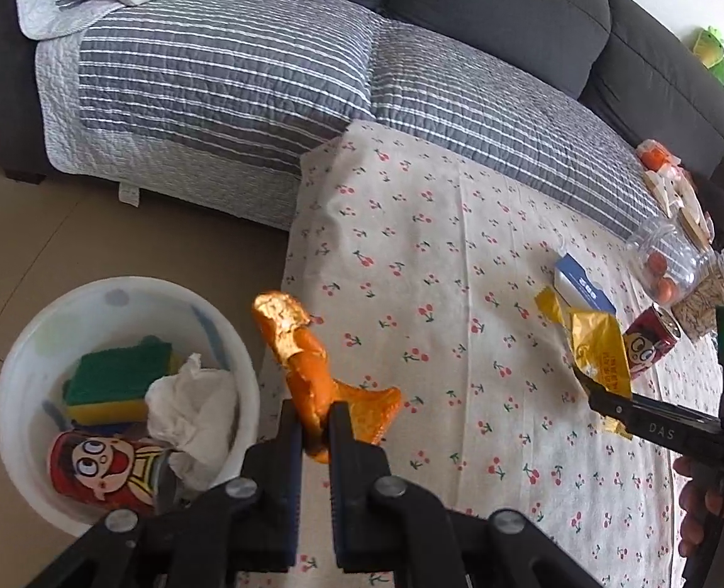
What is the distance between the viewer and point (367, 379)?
0.837 feet

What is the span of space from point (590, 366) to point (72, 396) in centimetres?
43.5

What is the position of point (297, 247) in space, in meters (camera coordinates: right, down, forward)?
(-0.072, -0.053, 0.434)

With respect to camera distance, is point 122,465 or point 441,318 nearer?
point 122,465

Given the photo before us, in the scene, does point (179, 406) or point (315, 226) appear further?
point (315, 226)

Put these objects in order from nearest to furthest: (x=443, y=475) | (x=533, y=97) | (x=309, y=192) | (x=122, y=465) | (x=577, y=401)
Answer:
(x=122, y=465) < (x=443, y=475) < (x=577, y=401) < (x=309, y=192) < (x=533, y=97)

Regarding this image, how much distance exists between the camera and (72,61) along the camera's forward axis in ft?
1.258

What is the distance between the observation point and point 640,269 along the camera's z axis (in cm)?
47.7

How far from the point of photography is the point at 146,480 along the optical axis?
7.19 inches

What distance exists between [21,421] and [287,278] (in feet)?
1.020

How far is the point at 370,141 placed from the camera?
0.412 m

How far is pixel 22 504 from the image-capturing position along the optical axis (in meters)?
0.313

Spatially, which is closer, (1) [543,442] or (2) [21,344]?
(2) [21,344]

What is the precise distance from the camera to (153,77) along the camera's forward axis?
42.4 centimetres

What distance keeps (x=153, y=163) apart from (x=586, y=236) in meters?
0.668

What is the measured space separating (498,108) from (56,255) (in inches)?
31.13

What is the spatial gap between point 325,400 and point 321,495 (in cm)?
12.4

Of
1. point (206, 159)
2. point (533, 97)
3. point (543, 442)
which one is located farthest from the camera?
point (533, 97)

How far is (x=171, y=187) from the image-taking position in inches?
22.51

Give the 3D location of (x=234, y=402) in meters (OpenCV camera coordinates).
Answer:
(-0.085, 0.073, 0.243)

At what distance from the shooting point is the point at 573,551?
0.713 feet

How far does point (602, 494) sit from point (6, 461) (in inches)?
17.72

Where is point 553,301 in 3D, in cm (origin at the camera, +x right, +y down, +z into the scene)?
(18.4, 0.5, 33.7)
